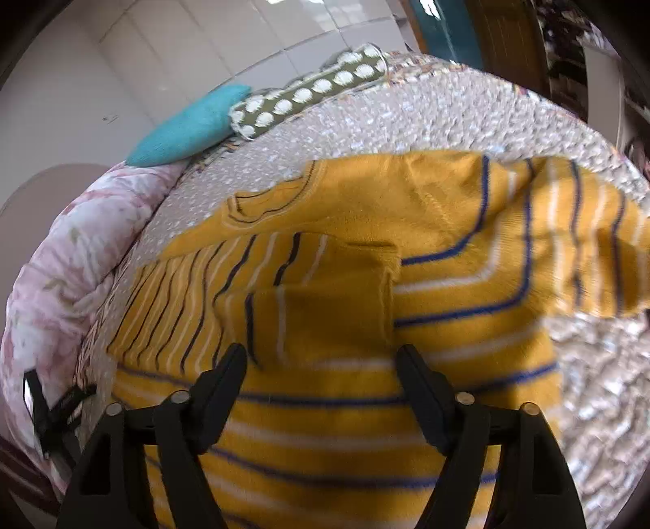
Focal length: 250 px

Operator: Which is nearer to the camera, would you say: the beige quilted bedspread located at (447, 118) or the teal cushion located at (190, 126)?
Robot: beige quilted bedspread
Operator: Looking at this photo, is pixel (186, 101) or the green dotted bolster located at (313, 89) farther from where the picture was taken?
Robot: pixel (186, 101)
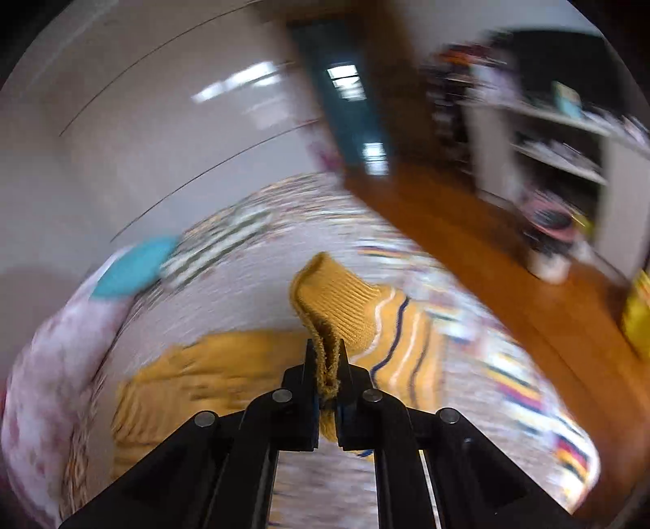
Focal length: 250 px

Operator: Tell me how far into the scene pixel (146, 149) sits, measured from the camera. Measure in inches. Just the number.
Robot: 59.6
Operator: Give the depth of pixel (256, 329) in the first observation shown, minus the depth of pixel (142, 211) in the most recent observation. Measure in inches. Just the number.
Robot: -64.7
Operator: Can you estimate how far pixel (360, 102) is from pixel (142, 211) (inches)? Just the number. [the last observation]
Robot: 106.8
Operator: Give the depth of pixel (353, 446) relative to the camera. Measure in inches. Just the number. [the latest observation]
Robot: 2.7
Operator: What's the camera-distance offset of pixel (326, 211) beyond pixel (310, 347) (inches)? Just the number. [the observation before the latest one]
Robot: 2.9
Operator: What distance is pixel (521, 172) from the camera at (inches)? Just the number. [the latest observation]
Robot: 40.6
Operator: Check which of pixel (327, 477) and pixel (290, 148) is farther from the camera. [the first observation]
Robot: pixel (290, 148)
